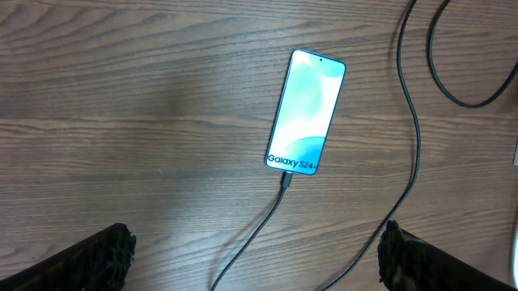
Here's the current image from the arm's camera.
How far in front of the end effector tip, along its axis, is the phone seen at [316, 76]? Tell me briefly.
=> 275 millimetres.
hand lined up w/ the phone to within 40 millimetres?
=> no
